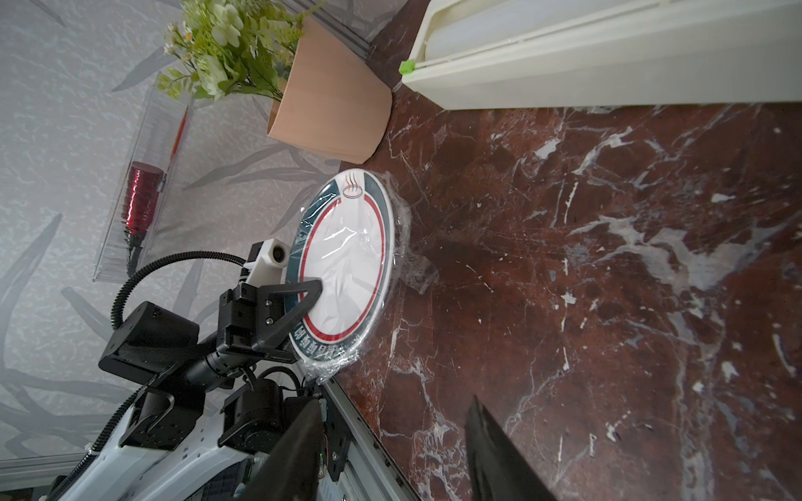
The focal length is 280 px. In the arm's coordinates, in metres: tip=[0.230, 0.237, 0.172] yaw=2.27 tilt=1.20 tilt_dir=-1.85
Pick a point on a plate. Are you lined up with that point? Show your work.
Plate: pixel (343, 244)
Where the gripper would land if lowered vertically: (605, 403)
Error right in the image ≈ -0.152 m
Error up in the image ≈ 0.130 m
Image right, in the arm's axes = (cos(yaw), sin(yaw)) = (cos(2.27), sin(2.27)) = (-0.644, 0.765)
Image up, in the arm's axes = (-sin(yaw), cos(yaw)) = (-0.765, -0.644)
Move = error right · image right + error up · image up = -0.152 · (-0.644, 0.765) + 0.130 · (-0.765, -0.644) = (-0.002, -0.200) m
New position = tip + move = (0.230, 0.237) + (-0.002, -0.200) = (0.228, 0.037) m
Length of the move = √((-0.002)² + (-0.200)²) = 0.200 m
Lined up (within 0.02 m)? 0.200 ≥ 0.02, so no
